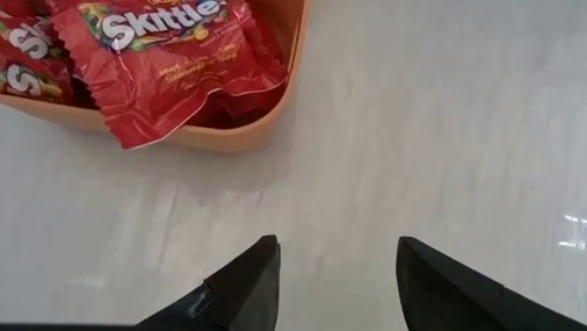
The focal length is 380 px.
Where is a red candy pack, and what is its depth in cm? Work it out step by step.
Location: (156, 30)
Edge pixels: (84, 79), (247, 7)
Span in pixels = √((247 - 84)² + (79 - 7)²) = 178 px
Physical span ≈ 7.3 cm
Distance from the camera = focal length × physical span / span in pixels = 380 × 7.3 / 178 = 15.6 cm
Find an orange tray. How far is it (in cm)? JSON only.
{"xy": [248, 137], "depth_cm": 16.8}
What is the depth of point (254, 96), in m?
0.159
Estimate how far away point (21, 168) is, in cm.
20.5
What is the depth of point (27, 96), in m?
0.167
